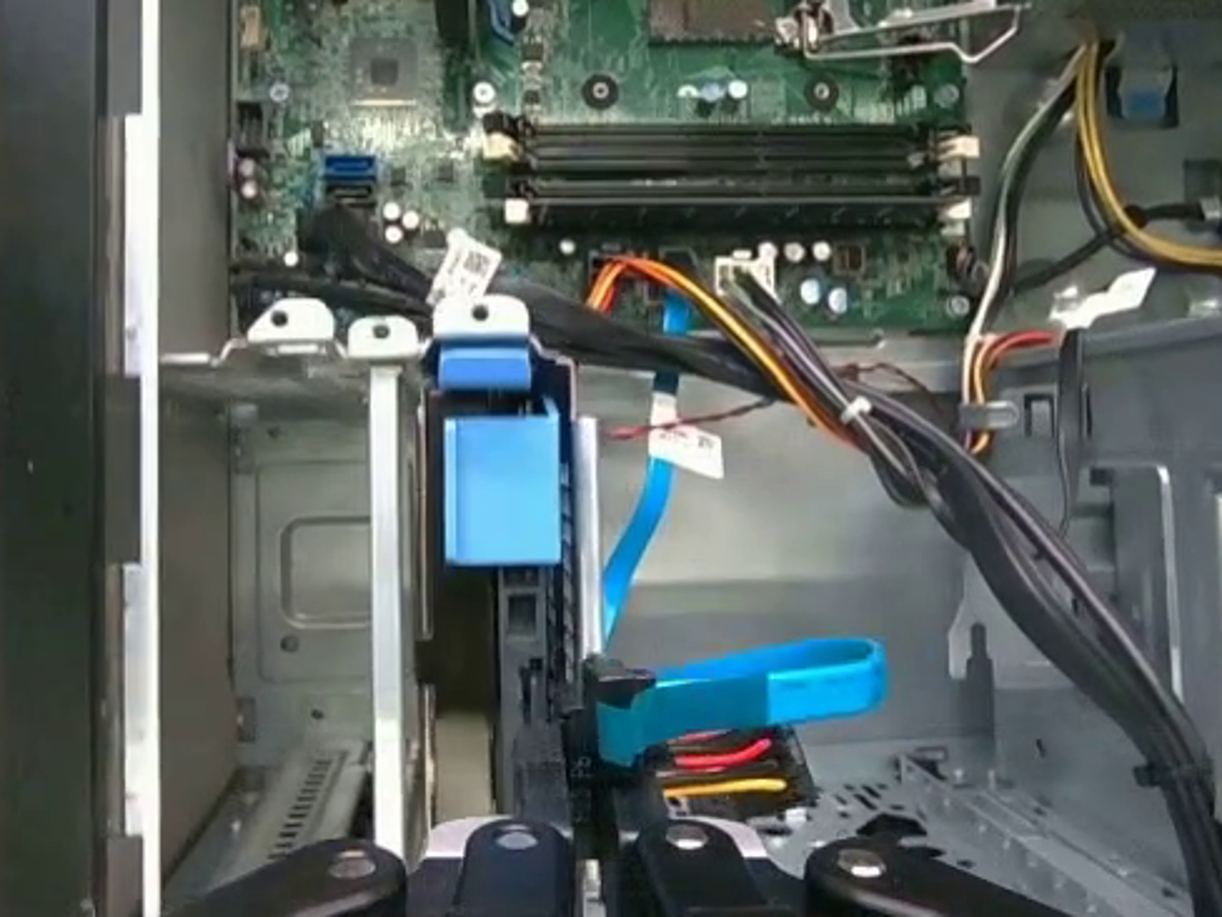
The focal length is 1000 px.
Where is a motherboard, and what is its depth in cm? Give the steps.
Position in the image: (557, 16)
Edge pixels: (234, 53), (965, 53)
Size in the image = 965 - 234 = 731 px
True size ≈ 24.3 cm
Distance = focal length * true size / size in the image = 1000 * 24.3 / 731 = 33.2 cm
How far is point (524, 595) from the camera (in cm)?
18.4
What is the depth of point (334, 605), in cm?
32.8
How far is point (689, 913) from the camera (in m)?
0.097
